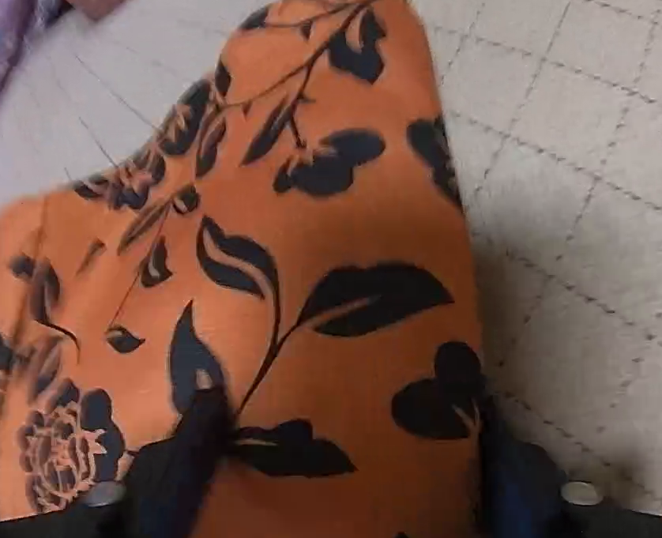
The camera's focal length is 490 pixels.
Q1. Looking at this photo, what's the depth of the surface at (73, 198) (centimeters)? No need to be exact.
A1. 19 cm

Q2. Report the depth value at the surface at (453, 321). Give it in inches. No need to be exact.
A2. 4 in

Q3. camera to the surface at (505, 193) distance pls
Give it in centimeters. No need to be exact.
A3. 13 cm

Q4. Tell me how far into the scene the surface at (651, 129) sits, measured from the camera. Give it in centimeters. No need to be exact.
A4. 11 cm

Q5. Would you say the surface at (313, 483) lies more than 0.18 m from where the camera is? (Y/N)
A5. N

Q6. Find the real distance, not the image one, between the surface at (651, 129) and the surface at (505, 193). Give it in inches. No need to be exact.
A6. 2 in

